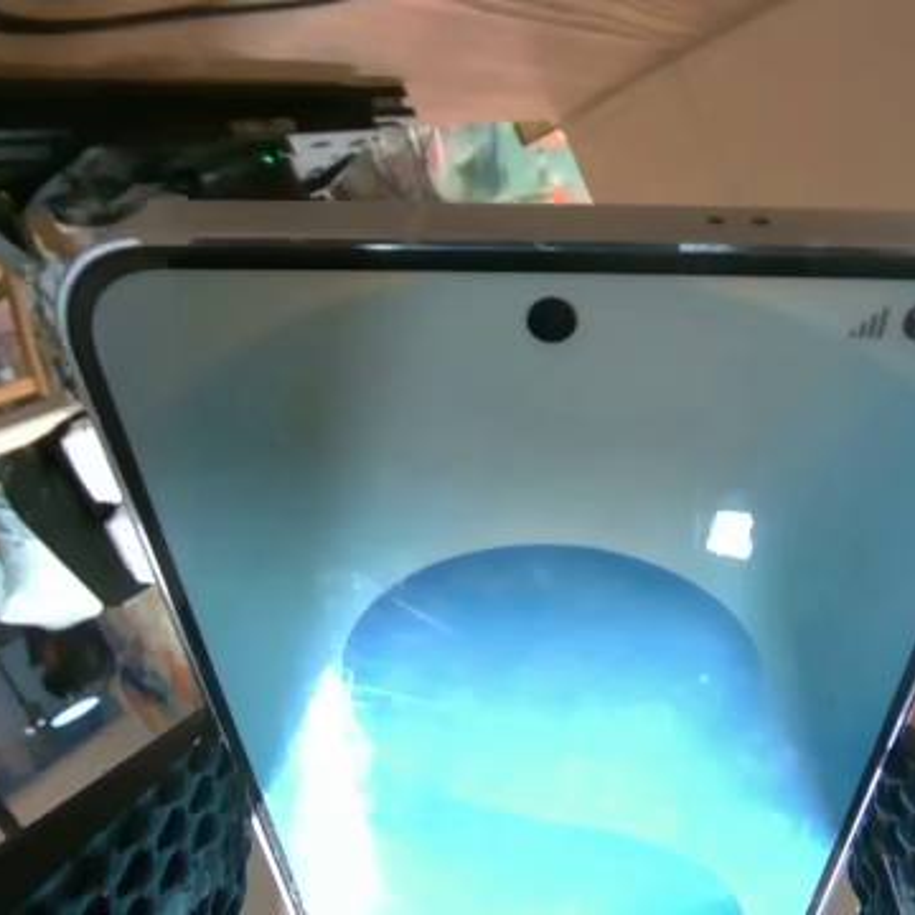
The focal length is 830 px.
shift to point the fingers at the phone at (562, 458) (centimeters; count left and up as positive) = [-0.2, 4.4]
